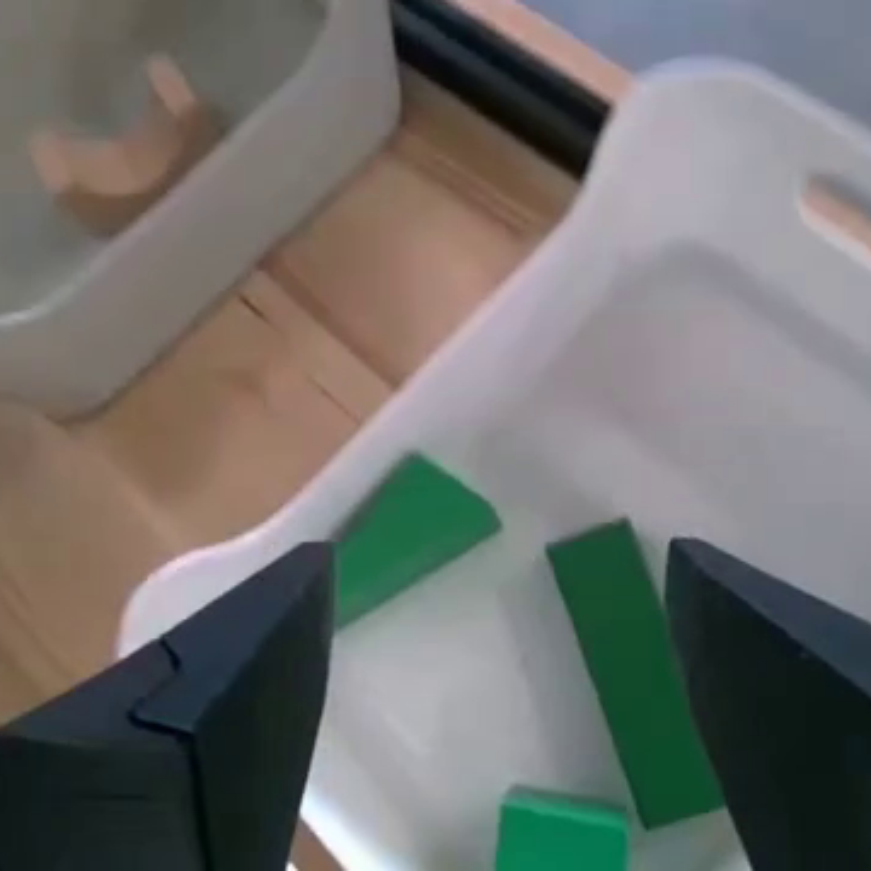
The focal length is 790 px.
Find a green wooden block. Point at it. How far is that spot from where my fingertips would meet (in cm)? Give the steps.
Where the fingertips would meet: at (510, 572), depth ≈ 10.9 cm
Green wooden block: at (560, 831), depth ≈ 18.3 cm
Ahead = object depth - fingertip depth = 18.3 - 10.9 = 7.4 cm
Right of the fingertips ≈ 1.9 cm
Down from the fingertips ≈ 7.3 cm
Straight-line distance = √(ahead² + right² + down²) = √(7.4² + 1.9² + 7.3²) = 10.6 cm
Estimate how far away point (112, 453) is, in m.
0.270
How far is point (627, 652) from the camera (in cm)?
20.7
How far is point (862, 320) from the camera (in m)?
0.216
